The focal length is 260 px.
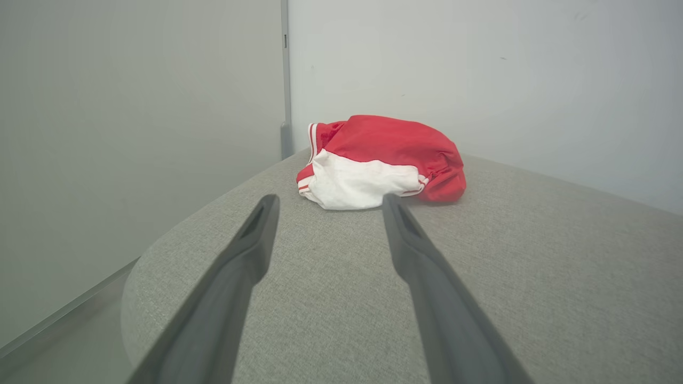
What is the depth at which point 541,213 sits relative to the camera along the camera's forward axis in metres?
0.321

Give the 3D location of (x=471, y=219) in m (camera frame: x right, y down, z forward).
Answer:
(0.157, 0.043, 0.308)

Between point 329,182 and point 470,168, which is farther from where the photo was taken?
point 470,168

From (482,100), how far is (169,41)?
2.288 ft

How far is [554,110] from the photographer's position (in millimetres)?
544

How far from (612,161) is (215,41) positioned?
0.922m

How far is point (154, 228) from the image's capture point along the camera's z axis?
2.040 feet

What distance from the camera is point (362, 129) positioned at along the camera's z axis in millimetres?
350

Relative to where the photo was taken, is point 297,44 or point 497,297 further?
point 297,44

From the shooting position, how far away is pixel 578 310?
211 millimetres

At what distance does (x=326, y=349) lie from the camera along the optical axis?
0.198m

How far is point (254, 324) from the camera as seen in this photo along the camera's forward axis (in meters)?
0.214

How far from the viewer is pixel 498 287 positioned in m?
0.232

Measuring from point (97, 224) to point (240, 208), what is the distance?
0.397m

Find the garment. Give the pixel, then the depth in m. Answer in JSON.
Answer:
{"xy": [384, 149], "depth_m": 0.329}

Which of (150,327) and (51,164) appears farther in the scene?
(51,164)

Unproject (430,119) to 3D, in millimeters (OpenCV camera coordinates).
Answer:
(242, -168, 692)

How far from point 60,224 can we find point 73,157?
4.94 inches
